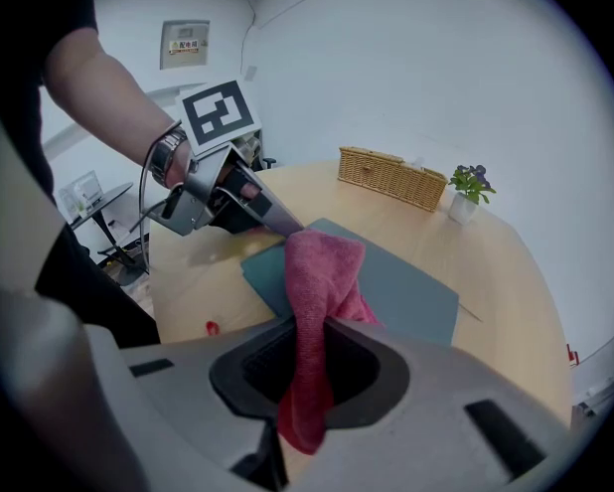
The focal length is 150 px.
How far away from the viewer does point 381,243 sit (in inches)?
8.67

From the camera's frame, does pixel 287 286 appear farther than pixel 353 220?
No

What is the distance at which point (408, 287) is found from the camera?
14.7 cm

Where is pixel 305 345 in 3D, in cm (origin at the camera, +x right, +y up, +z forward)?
(-0.1, -6.5, 8.7)

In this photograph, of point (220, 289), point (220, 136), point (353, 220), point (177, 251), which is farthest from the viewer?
point (353, 220)

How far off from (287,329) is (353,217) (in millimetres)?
242

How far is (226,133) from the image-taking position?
96mm

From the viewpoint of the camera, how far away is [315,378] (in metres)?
0.085

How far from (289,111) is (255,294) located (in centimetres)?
153.6

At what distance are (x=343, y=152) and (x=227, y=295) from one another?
1.492ft

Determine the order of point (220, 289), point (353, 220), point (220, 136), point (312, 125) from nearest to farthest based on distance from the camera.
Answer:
point (220, 136)
point (220, 289)
point (353, 220)
point (312, 125)

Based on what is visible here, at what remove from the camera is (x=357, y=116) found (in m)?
0.735

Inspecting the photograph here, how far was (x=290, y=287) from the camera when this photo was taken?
0.366ft

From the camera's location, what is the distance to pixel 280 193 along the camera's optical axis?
1.138ft

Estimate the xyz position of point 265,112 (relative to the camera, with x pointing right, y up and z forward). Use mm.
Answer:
(-446, 1407, 1228)

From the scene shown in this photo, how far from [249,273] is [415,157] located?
96.5 cm

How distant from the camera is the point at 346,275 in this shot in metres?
0.119

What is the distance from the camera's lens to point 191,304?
0.129 metres

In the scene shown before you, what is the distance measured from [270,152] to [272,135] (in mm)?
188

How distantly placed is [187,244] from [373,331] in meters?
0.258

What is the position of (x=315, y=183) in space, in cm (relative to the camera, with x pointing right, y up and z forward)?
(2.4, 18.3, 41.3)

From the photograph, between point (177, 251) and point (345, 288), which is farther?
point (177, 251)

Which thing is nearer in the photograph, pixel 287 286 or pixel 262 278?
pixel 287 286
